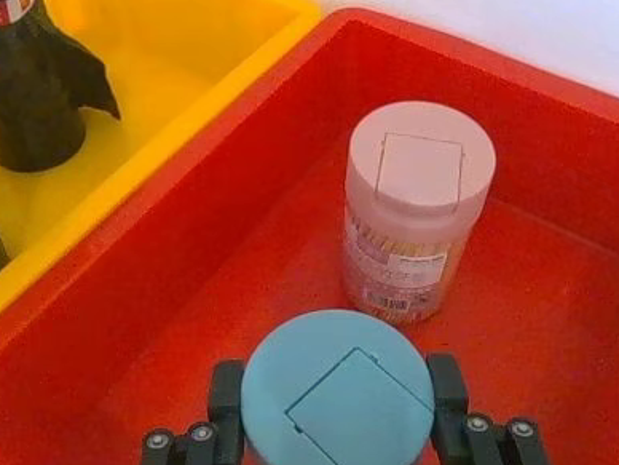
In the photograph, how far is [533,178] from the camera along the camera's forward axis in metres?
0.284

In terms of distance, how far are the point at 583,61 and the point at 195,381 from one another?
0.669ft

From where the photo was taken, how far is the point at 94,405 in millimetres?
238

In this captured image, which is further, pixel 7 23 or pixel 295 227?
pixel 295 227

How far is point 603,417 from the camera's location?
209 millimetres

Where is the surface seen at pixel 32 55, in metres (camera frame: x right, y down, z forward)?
(-0.118, -0.075, 0.267)

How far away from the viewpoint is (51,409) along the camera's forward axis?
215 mm

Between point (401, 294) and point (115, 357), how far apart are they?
0.111 meters

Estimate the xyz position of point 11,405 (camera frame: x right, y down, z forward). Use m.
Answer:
(-0.093, 0.054, 0.194)

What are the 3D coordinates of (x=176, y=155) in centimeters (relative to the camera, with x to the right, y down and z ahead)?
(-4.8, -2.8, 22.9)

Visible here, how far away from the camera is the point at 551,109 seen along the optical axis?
0.257 metres

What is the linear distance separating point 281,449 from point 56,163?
0.225 m

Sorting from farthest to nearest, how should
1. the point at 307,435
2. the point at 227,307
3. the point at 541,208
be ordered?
the point at 541,208
the point at 227,307
the point at 307,435

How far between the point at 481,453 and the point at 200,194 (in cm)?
14.4

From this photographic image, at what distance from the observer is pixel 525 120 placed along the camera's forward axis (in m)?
0.267

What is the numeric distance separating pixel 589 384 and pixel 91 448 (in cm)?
19.2

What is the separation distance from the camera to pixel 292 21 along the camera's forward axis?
284 millimetres

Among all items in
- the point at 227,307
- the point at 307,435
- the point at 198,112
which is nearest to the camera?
the point at 307,435

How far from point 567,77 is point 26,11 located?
22.5cm

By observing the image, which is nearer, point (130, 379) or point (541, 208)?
point (130, 379)

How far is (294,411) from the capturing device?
149 millimetres

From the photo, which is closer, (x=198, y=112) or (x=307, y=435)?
(x=307, y=435)

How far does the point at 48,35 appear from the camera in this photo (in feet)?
0.889
